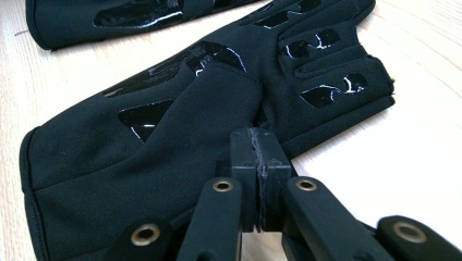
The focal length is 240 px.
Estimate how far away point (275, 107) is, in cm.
10.9
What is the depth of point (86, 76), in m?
0.164
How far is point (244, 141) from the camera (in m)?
0.088
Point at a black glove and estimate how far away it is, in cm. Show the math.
Pixel: (279, 73)
Endpoints: (29, 218), (358, 44)
Span in pixels = √((358 - 29)² + (218 - 44)²) = 372 px
Actual span ≈ 17.7 cm
Depth = focal length · actual span / span in pixels = 240 · 17.7 / 372 = 11.4 cm
